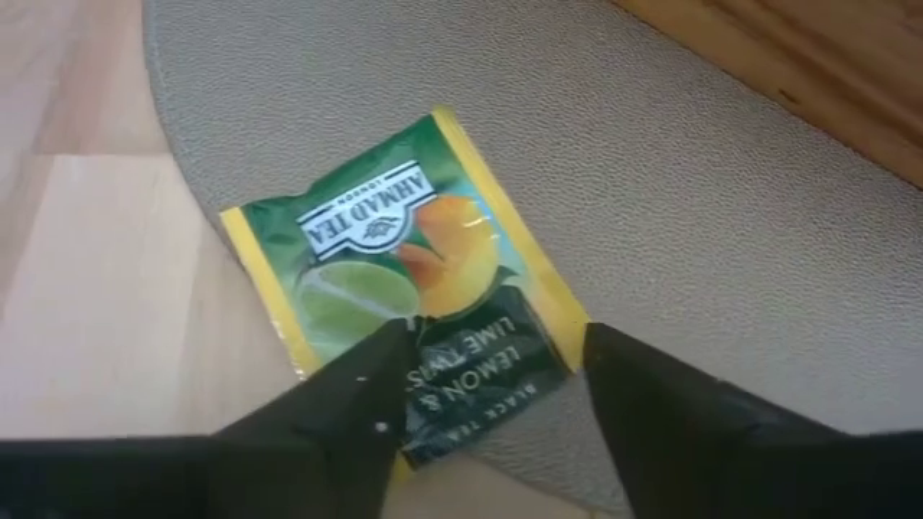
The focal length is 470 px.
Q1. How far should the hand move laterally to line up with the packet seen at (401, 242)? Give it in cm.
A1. Left: 2.4 centimetres.

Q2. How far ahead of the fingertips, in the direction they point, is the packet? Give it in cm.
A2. 1.1 centimetres.

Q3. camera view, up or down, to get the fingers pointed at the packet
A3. Up.

